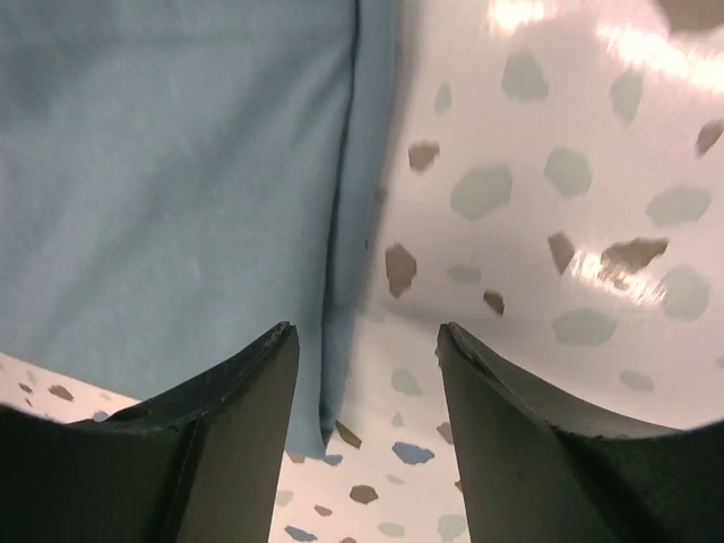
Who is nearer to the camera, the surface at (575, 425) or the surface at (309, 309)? surface at (575, 425)
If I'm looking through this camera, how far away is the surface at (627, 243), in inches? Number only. 5.3
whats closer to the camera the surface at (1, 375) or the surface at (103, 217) surface at (103, 217)
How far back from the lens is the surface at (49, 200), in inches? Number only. 8.0
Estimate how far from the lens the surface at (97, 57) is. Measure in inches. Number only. 6.3
